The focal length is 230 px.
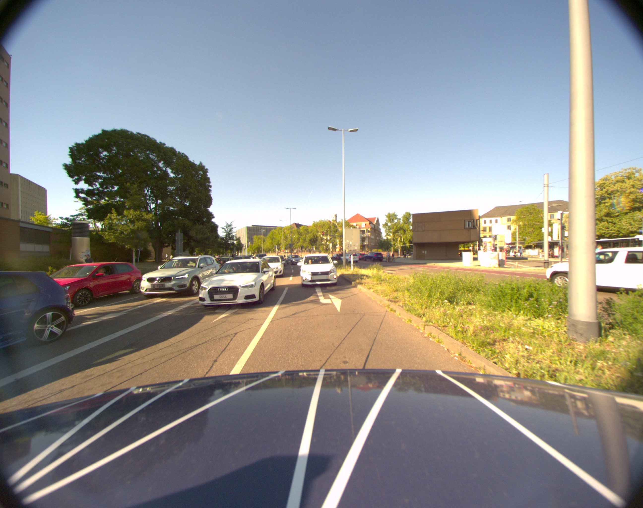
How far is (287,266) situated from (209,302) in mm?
22992

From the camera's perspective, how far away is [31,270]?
13943 mm

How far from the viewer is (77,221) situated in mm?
20269

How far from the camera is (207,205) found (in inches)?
1364

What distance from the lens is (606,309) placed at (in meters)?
3.71

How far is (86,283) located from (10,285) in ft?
16.1

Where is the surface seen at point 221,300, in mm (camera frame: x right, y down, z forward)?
(-2769, 1187, 6163)

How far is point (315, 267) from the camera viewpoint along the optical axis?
10.3 meters

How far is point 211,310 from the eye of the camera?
6955 millimetres

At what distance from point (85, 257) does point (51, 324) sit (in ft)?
60.4

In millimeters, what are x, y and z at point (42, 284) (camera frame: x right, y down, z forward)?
(-5553, 558, 4472)

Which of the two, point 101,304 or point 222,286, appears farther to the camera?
point 101,304

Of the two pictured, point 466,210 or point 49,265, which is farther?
point 466,210

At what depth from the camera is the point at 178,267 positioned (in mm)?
10475

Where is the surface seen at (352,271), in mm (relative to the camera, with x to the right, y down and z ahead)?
(2176, 1099, 16518)

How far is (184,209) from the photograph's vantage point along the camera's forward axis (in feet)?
101

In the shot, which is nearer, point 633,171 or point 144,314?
point 144,314

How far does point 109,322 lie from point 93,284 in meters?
3.37

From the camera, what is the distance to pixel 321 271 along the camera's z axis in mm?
9934

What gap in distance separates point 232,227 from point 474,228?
37194 mm

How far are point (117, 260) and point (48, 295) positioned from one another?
41.9 meters

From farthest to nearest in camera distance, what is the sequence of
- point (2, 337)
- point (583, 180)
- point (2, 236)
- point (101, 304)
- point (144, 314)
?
point (2, 236), point (101, 304), point (144, 314), point (2, 337), point (583, 180)

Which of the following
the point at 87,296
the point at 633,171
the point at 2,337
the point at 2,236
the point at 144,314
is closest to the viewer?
the point at 2,337
